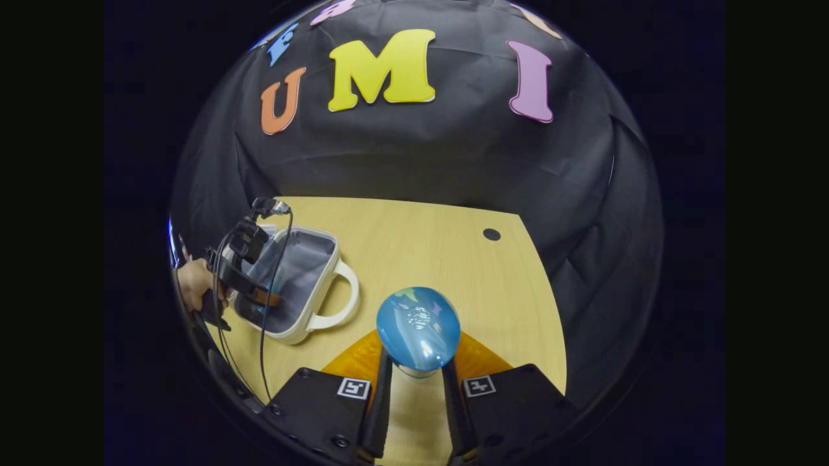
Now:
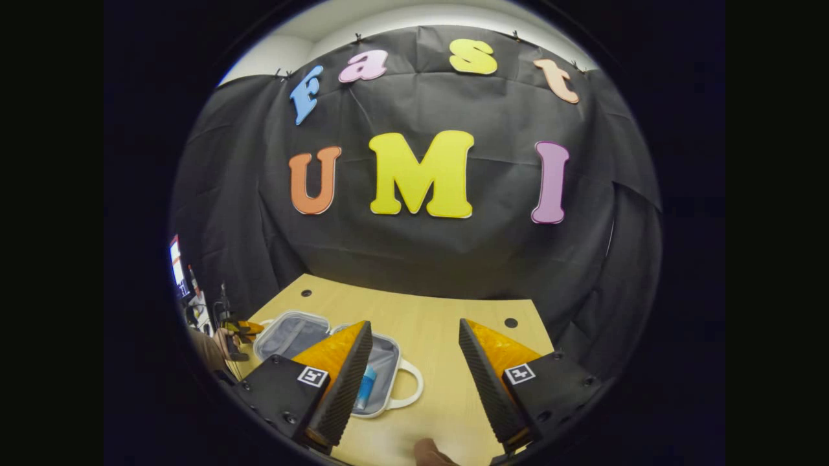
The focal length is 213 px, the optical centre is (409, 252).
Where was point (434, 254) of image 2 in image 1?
[395, 147]
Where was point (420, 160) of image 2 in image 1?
[377, 55]
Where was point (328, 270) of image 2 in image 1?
[294, 187]
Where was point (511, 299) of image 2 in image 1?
[494, 210]
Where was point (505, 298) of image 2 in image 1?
[486, 208]
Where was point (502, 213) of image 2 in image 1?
[471, 97]
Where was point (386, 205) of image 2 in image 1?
[343, 101]
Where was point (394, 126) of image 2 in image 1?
[354, 37]
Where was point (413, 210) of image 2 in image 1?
[370, 99]
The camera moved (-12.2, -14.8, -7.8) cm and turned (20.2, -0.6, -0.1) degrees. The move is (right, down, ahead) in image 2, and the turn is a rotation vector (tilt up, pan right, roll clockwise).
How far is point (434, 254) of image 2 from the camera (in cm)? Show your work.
Match in image 1: (395, 147)
Lens distortion: too large to triangulate
Estimated depth ≈ 74.9 cm
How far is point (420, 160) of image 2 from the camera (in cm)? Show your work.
Match in image 1: (377, 55)
Lens distortion: too large to triangulate
Estimated depth ≈ 63.3 cm
